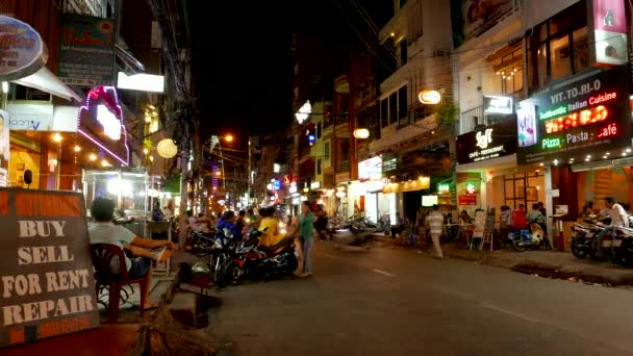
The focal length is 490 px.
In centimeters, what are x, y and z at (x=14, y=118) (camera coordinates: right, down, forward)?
(-698, -138, 1141)

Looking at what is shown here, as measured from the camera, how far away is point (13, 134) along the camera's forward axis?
41.5 ft

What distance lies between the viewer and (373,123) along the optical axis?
35.4m

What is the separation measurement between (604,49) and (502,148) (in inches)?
251

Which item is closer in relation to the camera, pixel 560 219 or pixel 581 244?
pixel 581 244

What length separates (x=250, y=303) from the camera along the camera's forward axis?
9094 millimetres

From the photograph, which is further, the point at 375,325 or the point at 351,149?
the point at 351,149

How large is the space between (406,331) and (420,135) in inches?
831

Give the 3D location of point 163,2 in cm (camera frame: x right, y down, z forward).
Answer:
(-792, -911, 2569)

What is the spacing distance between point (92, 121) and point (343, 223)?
18.4m

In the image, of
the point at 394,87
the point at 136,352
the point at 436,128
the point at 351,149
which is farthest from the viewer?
the point at 351,149

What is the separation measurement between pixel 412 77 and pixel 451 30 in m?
3.38

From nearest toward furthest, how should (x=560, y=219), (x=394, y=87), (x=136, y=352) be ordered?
(x=136, y=352), (x=560, y=219), (x=394, y=87)

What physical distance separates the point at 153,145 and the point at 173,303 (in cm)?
2382

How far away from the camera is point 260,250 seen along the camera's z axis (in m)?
12.1

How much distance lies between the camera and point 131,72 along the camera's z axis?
1839 centimetres

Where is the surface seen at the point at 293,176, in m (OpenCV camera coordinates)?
(-3.08, -0.21, 65.12)

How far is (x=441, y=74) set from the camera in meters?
25.6

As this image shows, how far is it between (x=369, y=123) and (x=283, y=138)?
43.9 meters

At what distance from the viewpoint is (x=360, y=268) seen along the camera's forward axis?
14.4 m

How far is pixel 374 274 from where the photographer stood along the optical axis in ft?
42.3

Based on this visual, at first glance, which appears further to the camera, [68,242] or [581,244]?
[581,244]

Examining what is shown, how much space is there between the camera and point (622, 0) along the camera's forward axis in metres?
15.3
